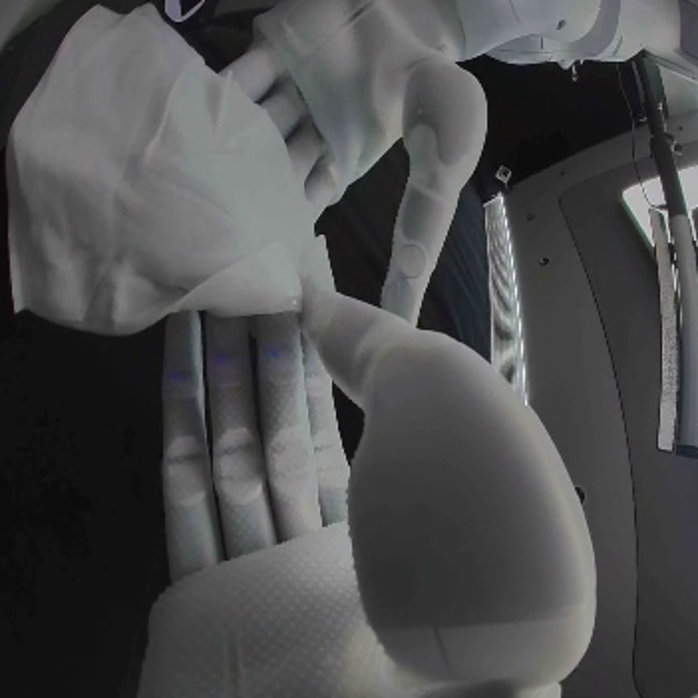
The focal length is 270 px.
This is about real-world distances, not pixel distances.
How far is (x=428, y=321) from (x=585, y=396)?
0.898 meters

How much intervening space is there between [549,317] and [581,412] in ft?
1.793

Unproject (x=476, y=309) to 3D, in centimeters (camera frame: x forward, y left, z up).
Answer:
(148.2, -74.9, 20.5)

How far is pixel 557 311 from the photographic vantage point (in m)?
1.330

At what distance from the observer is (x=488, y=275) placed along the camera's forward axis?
180.1cm

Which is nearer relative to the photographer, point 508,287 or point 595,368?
point 595,368

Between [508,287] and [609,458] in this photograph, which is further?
[508,287]

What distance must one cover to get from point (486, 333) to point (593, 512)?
101.0 centimetres

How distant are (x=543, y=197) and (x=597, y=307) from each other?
3.526 feet

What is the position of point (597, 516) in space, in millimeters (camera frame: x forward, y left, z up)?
(742, -1072, -540)

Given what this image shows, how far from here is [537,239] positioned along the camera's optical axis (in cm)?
167.3

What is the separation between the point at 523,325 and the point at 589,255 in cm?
62.3

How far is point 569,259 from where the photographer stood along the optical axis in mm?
1397

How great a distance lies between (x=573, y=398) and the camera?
3.469 ft

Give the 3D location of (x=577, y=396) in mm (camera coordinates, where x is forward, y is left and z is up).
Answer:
(1045, -1159, -156)

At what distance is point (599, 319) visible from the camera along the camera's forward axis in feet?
3.614

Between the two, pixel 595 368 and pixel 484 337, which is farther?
pixel 484 337

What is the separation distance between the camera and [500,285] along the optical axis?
169.2 cm

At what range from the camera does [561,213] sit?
1.586 metres

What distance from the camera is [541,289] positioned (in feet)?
4.853

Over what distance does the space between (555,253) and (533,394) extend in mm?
907
